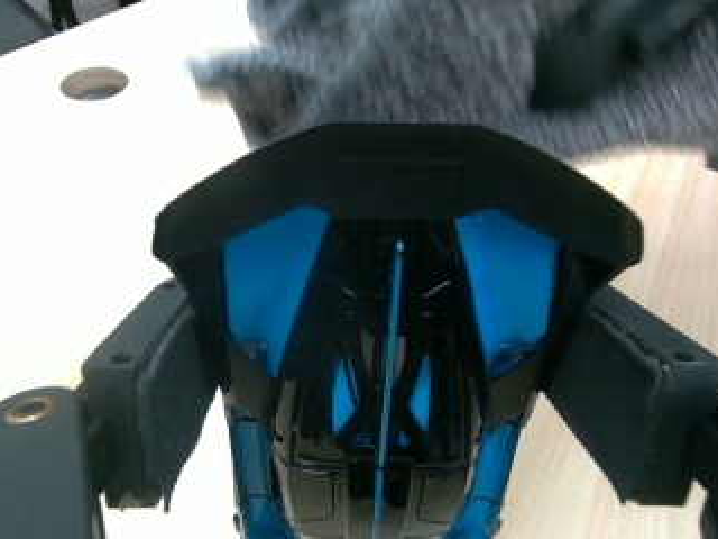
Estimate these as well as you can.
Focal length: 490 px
1. Quick one: depth of the cloth near (x=481, y=57)?
1. 3.7 inches 2. 0.9 inches 3. 1.8 inches
1
2. How much distance lies between pixel (x=510, y=360) and the cloth near (x=481, y=57), point to point?
1. 2.2 inches 2. 1.5 inches
1
3. What distance separates pixel (x=137, y=205) from the camera?
1. 11.2 inches 2. 18.0 inches 3. 29.1 inches
1
4. How much distance separates the camera from pixel (x=212, y=30)?
1. 6.4 inches 2. 10.4 inches 3. 16.8 inches
3
5. How far apart are pixel (x=137, y=205) and pixel (x=218, y=185) in real space, point to point?
1. 21.2 inches 2. 9.7 inches 3. 46.5 inches
2
6. Pixel (x=137, y=86) further away than pixel (x=194, y=221)?
1. No 2. Yes
2
7. What's the as-the-crow-flies distance from pixel (x=194, y=221) to pixel (x=137, y=86)?
1. 8.4 inches 2. 5.1 inches 3. 3.1 inches 4. 13.7 inches
4
8. Pixel (x=510, y=360) is how far from the camera?
1. 3.0 inches 2. 1.6 inches
1
